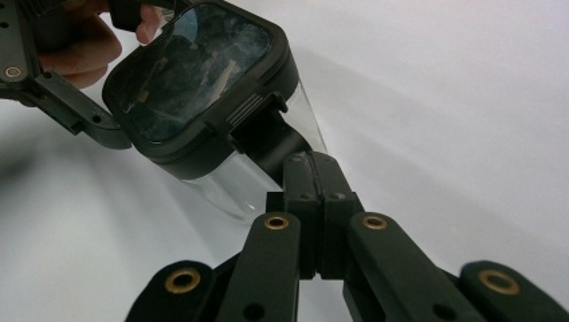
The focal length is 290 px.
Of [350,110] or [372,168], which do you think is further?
[350,110]

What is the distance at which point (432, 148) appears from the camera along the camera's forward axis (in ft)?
0.535

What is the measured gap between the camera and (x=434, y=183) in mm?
153

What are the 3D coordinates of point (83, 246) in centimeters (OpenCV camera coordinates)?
(-14.5, 6.2, 21.0)

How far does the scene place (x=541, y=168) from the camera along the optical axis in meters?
0.140

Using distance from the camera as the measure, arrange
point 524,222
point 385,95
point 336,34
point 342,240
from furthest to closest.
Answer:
point 336,34 → point 385,95 → point 524,222 → point 342,240

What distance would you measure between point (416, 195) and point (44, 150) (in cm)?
34.0

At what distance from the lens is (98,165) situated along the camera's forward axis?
25.2 cm

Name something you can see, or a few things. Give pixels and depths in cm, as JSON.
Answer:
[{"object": "black lid", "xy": [195, 74], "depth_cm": 12.0}]

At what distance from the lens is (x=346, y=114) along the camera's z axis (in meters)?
0.194

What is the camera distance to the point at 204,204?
0.637 ft

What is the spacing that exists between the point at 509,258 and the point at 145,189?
8.80 inches

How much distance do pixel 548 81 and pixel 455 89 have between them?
0.147 feet

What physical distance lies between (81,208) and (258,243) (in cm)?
23.0

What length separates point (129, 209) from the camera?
214mm

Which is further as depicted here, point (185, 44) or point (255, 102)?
point (185, 44)

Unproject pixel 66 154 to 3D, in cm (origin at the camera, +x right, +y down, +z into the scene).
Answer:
(-20.7, -0.5, 27.5)

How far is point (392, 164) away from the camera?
0.166m
